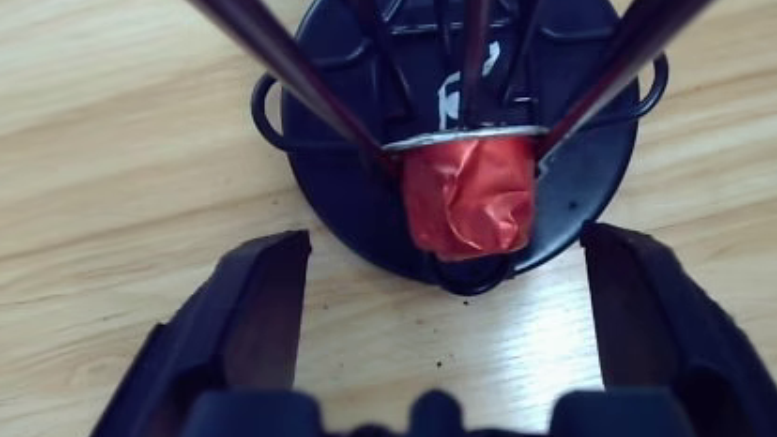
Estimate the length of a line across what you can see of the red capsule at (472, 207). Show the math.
Physical size ≈ 2.8 cm
Edges: (465, 133), (477, 258)
Apparent size = √((477 − 465)² + (258 − 133)²) = 126 px
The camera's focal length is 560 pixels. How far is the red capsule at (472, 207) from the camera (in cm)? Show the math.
Distance = focal length × physical size / apparent size = 560 × 2.8 / 126 = 12.4 cm
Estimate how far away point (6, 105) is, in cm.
18.2
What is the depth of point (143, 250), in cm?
18.3
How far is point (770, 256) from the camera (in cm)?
18.0
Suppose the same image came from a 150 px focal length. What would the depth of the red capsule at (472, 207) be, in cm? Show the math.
Distance = focal length × physical size / apparent size = 150 × 2.8 / 126 = 3.3 cm
